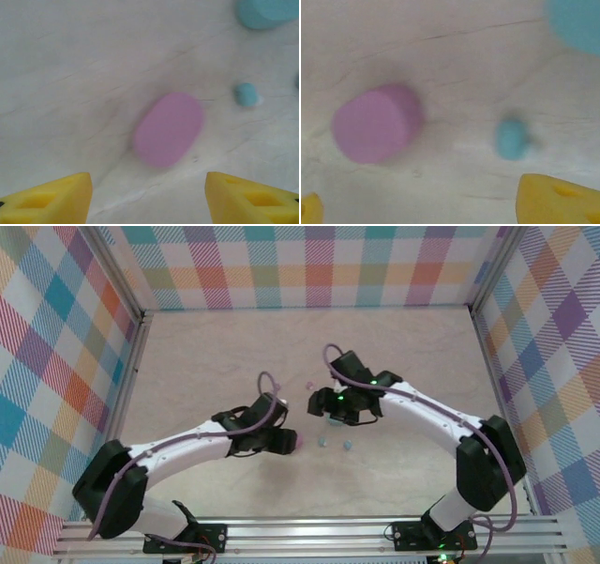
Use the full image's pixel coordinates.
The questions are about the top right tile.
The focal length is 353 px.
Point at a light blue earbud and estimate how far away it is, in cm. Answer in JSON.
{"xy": [512, 138], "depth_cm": 17.9}
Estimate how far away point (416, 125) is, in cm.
21.8
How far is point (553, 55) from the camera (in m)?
0.173
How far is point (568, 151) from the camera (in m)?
0.178
